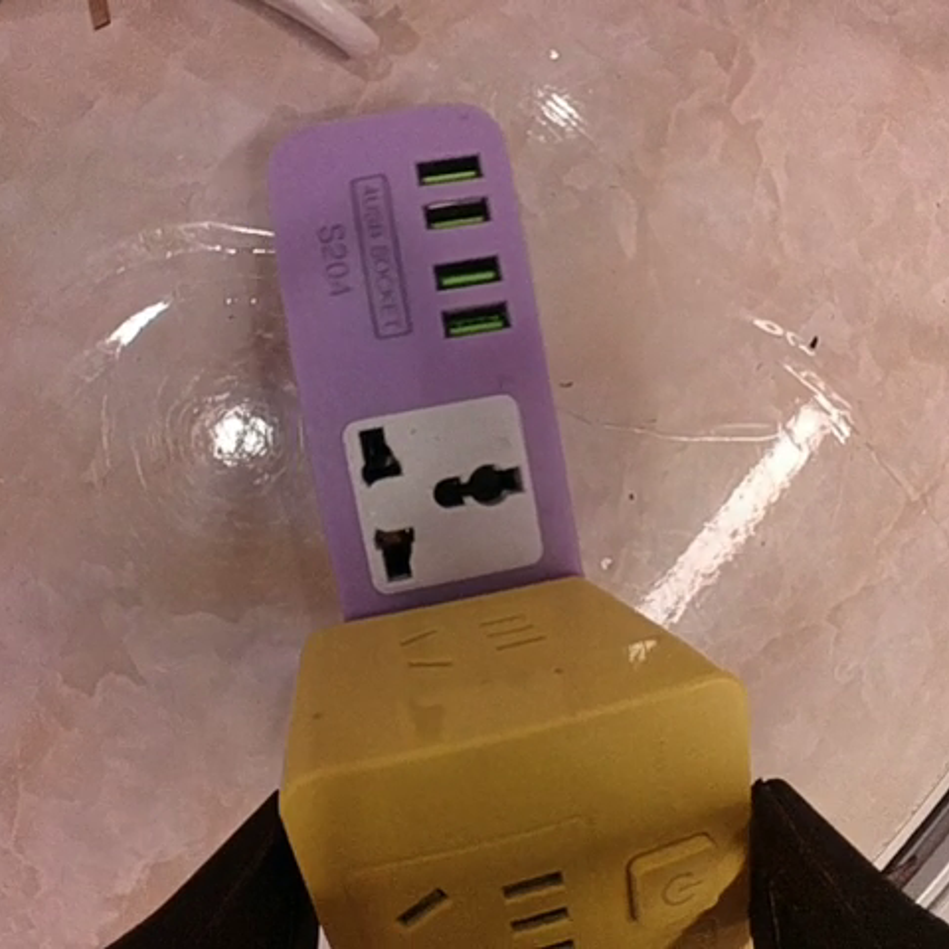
Where do I need to move, side to side and up and down, to be pointing at the purple power strip at 384,198 in meters? Leave out the unit. Use signs: + is right and down.
Answer: -0.027, -0.080
What depth does the camera see the purple power strip at 384,198 at in meters? Leave out the unit.
Answer: 0.126
